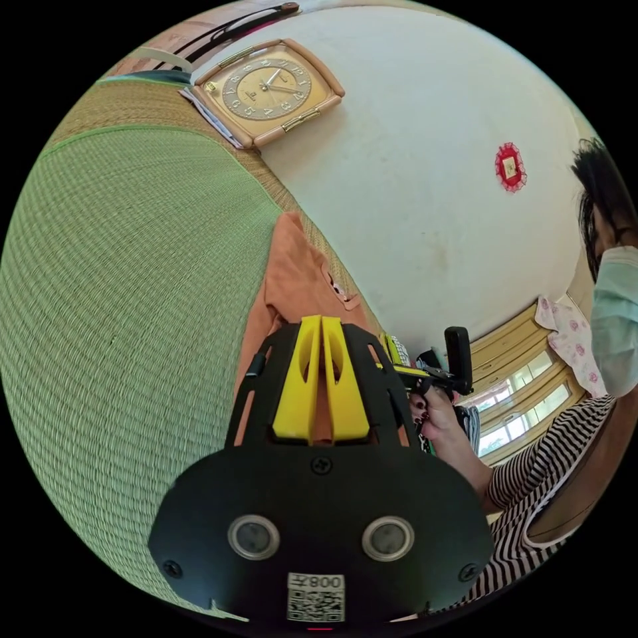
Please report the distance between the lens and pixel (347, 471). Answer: 0.045 metres
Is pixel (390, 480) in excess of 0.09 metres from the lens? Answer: No
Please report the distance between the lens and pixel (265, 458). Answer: 0.048 metres
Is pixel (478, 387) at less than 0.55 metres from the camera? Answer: No
